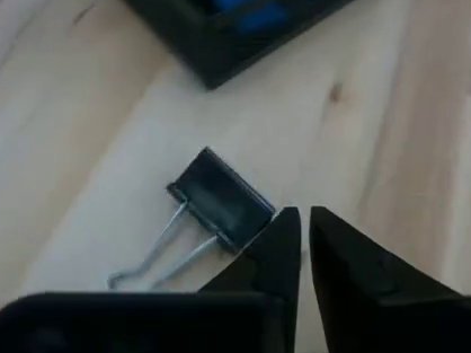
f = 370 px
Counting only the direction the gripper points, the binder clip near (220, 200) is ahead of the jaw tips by 0.020 m.
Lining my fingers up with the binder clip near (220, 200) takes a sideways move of 0.029 m left.
